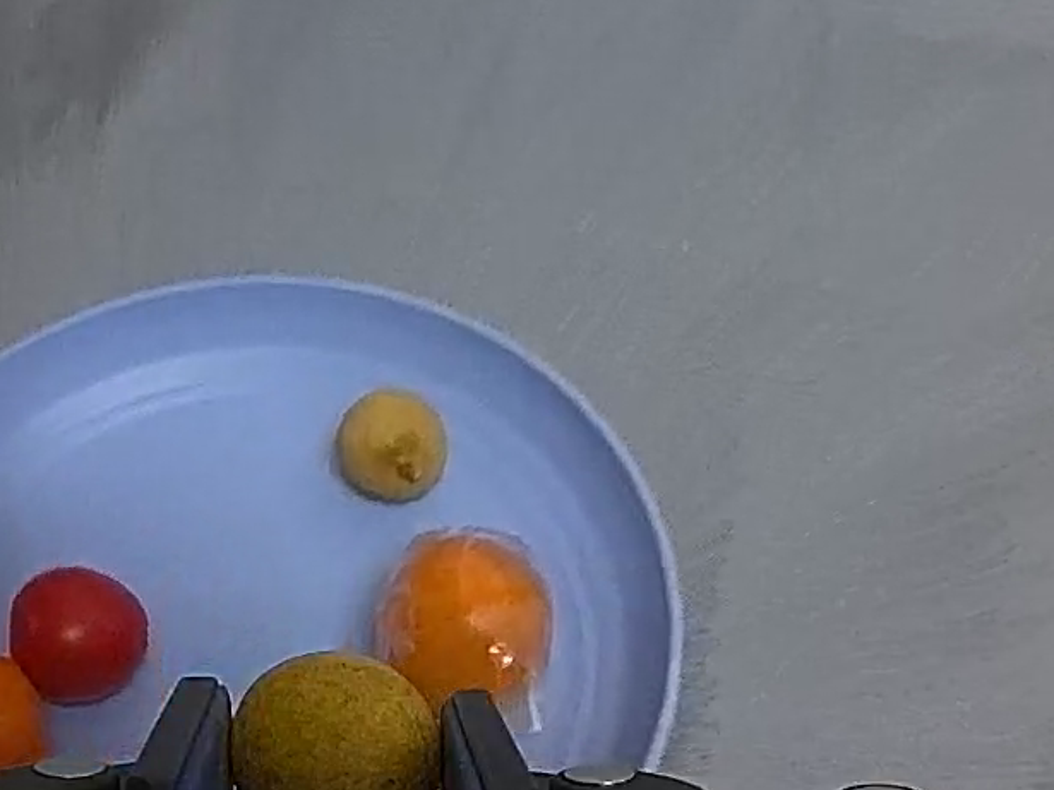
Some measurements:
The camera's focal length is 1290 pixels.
Input: What horizontal direction, left or right, takes the red fruit at (77,629) to the small yellow-green fruit at (393,436) in this picture?
Output: right
Input: Hey, can you tell me if the small yellow-green fruit at (393,436) is narrower than 50 mm?
Output: yes
Input: If someone slid the red fruit at (77,629) over to the small yellow-green fruit at (393,436), would it travel up or down in the frame?
Output: up
